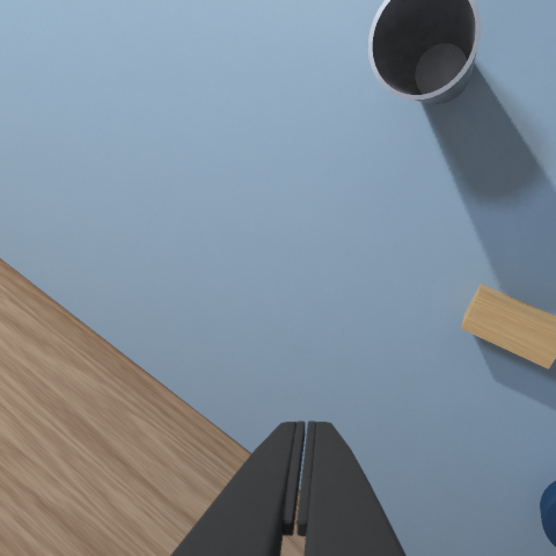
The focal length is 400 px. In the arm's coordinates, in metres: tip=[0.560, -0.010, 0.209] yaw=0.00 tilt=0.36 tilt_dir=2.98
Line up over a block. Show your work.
Block: at (516, 326)
Where the gripper would land: (439, 245)
Gap right in the image ≈ 0.071 m
Gap up in the image ≈ -0.059 m
Image right, in the arm's axes = (cos(yaw), sin(yaw)) = (cos(0.00), sin(0.00)) = (1.000, 0.000)
Image up, in the arm's axes = (-sin(yaw), cos(yaw)) = (0.000, 1.000)
Move = gap right · image right + gap up · image up = 0.071 · (1.000, 0.000) + (-0.059) · (0.000, 1.000) = (0.071, -0.059) m
Goal = tip + move = (0.560, -0.010) + (0.071, -0.059) = (0.631, -0.069) m
Distance to move = √(0.071² + (-0.059)²) = 0.092 m
Lined up before the move (within 0.02 m)? 0.092 ≥ 0.02, so no
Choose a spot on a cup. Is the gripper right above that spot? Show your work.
Cup: at (424, 48)
Where the gripper would land: (439, 245)
Gap right in the image ≈ -0.021 m
Gap up in the image ≈ 0.168 m
Image right, in the arm's axes = (cos(yaw), sin(yaw)) = (cos(0.00), sin(0.00)) = (1.000, 0.000)
Image up, in the arm's axes = (-sin(yaw), cos(yaw)) = (0.000, 1.000)
Move = gap right · image right + gap up · image up = -0.021 · (1.000, 0.000) + 0.168 · (0.000, 1.000) = (-0.021, 0.168) m
Goal = tip + move = (0.560, -0.010) + (-0.021, 0.168) = (0.539, 0.158) m
Distance to move = √((-0.021)² + 0.168²) = 0.169 m
Lined up (within 0.02 m)? 0.169 ≥ 0.02, so no
